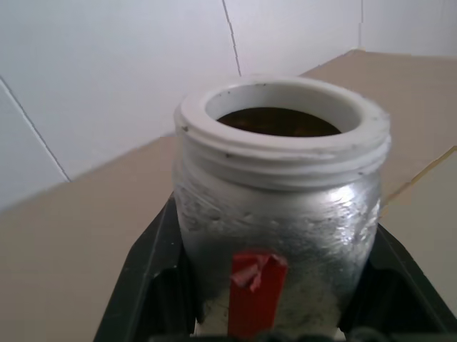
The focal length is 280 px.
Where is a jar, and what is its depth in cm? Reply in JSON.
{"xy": [297, 199], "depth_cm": 5.2}
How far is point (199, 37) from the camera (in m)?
0.557
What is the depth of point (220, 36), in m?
0.578
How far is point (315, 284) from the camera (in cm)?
5.7
